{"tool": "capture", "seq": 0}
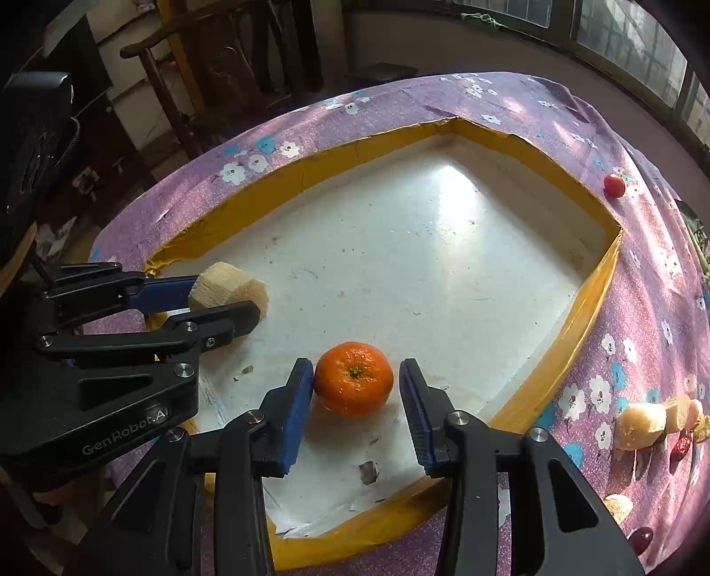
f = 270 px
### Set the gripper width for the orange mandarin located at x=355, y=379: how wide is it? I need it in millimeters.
33

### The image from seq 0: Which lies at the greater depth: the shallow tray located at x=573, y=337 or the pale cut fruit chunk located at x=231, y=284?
pale cut fruit chunk

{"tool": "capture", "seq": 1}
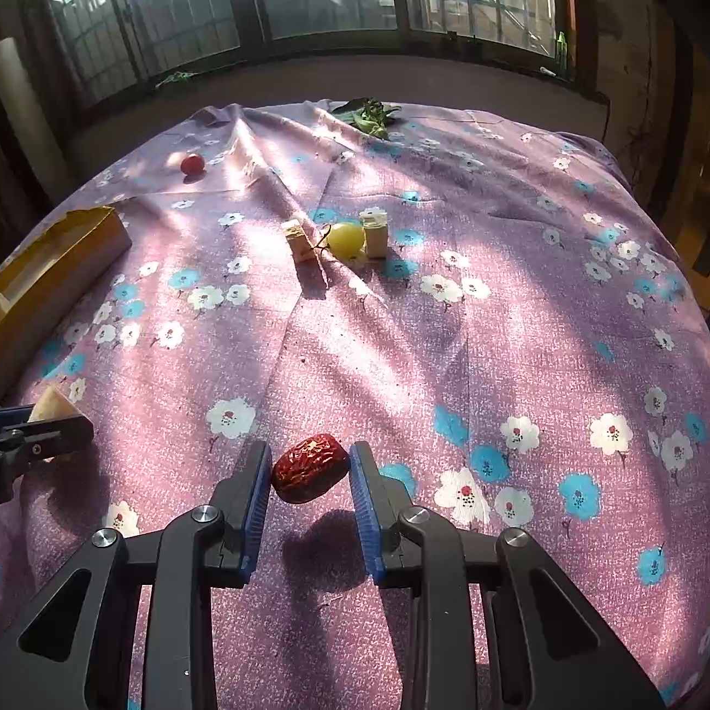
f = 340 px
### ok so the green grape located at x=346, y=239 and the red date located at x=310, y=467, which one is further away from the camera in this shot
green grape

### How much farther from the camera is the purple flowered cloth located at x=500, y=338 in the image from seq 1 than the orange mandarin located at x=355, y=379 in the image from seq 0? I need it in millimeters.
53

